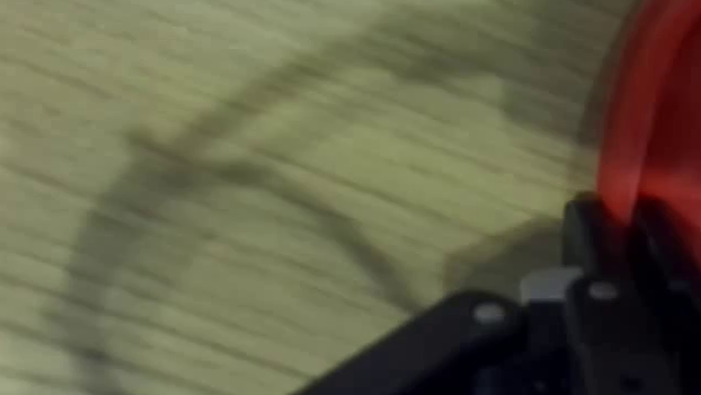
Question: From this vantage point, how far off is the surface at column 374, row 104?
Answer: I'd say 0.172 m.

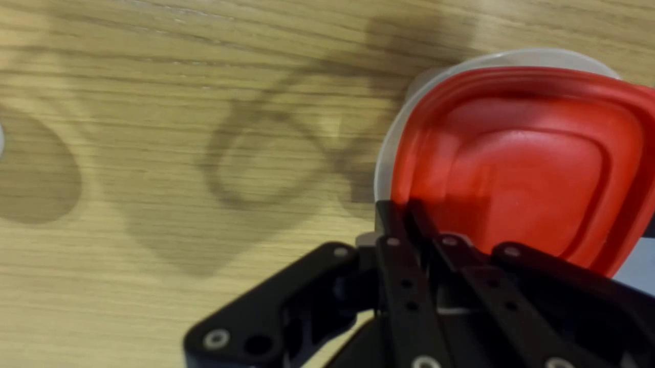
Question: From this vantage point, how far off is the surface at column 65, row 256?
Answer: I'd say 0.287 m.

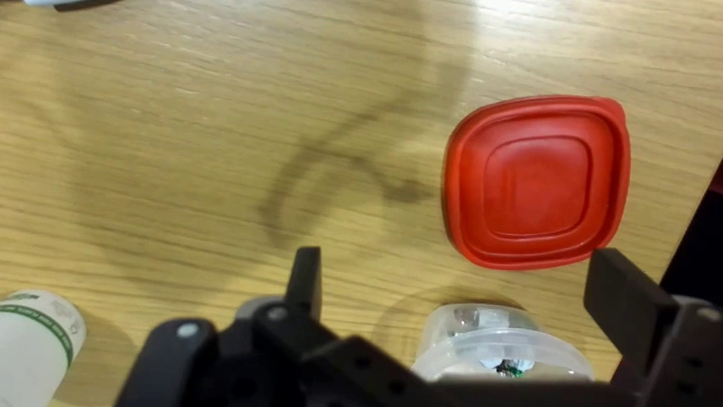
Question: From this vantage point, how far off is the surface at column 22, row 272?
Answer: I'd say 0.346 m.

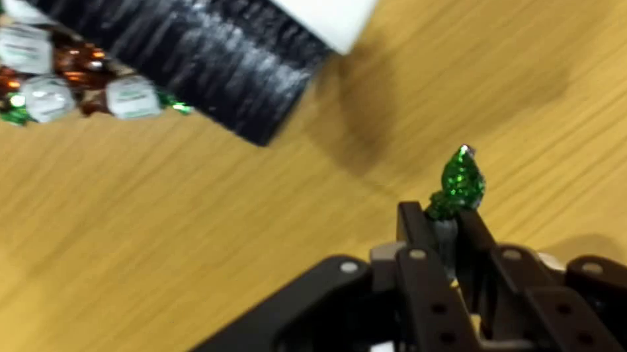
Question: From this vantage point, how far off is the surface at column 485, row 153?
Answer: I'd say 0.291 m.

